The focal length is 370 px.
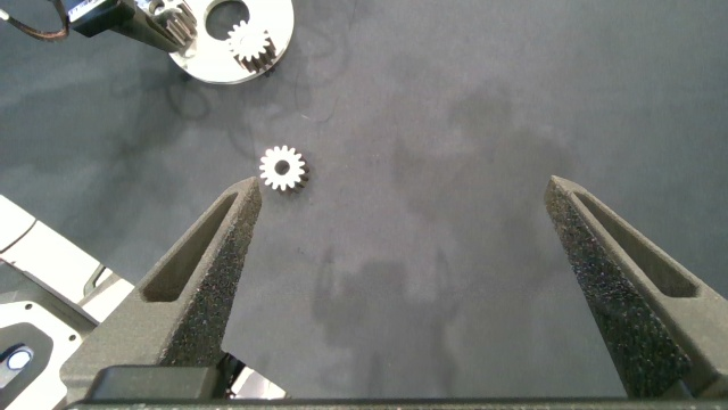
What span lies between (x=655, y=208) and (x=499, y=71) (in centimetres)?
19.9

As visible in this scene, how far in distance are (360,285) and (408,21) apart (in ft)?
0.89

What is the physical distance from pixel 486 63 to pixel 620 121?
0.14 meters

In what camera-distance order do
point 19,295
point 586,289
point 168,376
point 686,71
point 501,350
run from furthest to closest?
point 19,295, point 686,71, point 501,350, point 586,289, point 168,376

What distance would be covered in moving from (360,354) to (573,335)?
0.649 feet

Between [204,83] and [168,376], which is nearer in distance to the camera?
[168,376]

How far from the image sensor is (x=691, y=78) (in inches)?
14.30

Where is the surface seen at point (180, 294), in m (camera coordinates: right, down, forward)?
(-0.041, 0.019, 0.080)

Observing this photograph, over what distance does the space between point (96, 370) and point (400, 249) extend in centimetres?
29.9

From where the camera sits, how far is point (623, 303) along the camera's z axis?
0.276 feet

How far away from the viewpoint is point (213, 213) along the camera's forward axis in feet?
0.33

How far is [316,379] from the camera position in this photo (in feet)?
1.11

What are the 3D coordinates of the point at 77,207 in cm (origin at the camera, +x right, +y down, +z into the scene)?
(-29.2, 0.2, 36.7)

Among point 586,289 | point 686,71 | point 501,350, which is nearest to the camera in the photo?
point 586,289

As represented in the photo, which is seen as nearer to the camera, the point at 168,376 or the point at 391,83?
the point at 168,376

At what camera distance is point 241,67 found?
373 mm

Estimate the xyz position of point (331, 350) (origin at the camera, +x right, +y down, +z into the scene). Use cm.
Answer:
(-3.5, 13.4, 34.3)

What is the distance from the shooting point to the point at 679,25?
370mm

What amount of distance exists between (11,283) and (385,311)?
1.379 ft

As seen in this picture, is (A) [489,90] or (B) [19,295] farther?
(B) [19,295]

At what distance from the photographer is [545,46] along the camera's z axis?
0.37 metres

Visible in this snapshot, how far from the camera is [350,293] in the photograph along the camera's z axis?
34.9cm

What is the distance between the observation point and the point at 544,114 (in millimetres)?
363
